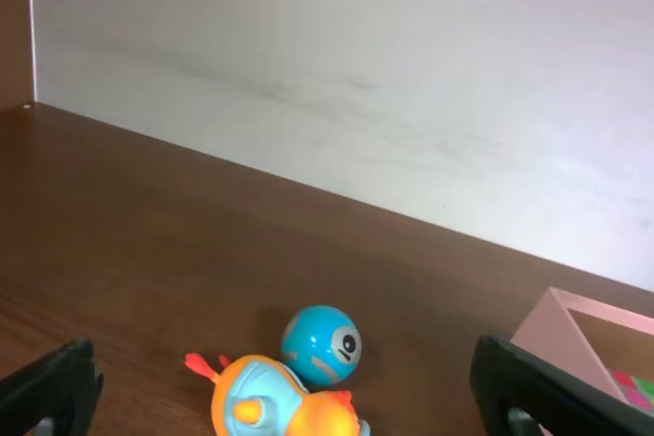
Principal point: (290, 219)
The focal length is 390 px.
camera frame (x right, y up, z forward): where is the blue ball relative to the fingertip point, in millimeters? (23, -50, 181)
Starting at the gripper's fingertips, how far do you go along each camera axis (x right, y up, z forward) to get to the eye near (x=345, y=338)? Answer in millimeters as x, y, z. (40, -51, 184)
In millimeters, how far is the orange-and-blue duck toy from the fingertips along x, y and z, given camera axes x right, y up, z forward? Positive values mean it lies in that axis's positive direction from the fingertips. (-13, -72, 126)
